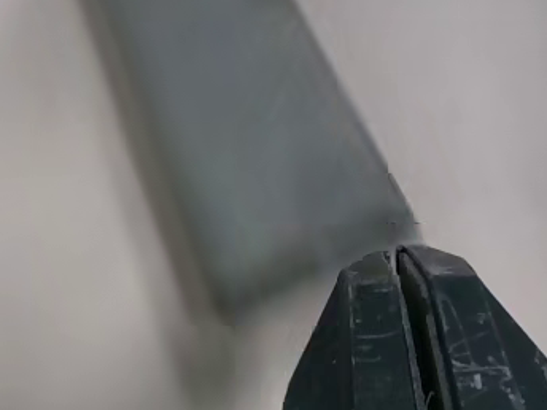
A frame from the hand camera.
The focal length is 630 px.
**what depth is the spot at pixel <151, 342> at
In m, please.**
It's about 0.153m away.

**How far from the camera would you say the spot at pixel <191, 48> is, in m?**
The spot at pixel <191, 48> sits about 0.172m away.

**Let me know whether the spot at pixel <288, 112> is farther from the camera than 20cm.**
no

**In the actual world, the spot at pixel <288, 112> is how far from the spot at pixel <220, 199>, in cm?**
Close to 2.9cm.

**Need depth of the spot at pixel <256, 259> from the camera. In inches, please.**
5.6in or so.

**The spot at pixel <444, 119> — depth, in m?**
It's about 0.151m away.

